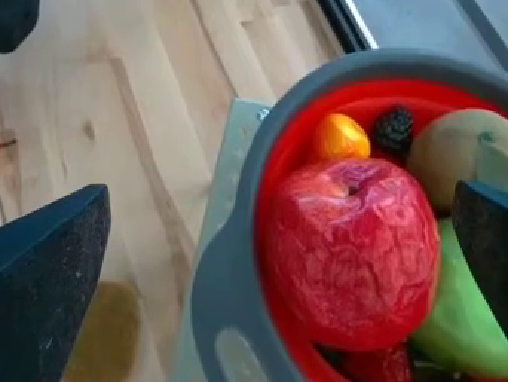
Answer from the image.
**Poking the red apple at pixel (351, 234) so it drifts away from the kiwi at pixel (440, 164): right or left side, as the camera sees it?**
right

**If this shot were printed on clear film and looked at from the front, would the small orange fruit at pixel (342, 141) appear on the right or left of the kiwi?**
left

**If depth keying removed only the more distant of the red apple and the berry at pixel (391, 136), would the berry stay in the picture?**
no

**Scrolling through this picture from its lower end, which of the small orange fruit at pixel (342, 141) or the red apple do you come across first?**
the red apple

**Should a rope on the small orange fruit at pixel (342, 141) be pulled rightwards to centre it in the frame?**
no

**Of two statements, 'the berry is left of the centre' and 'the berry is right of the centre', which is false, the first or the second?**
the first

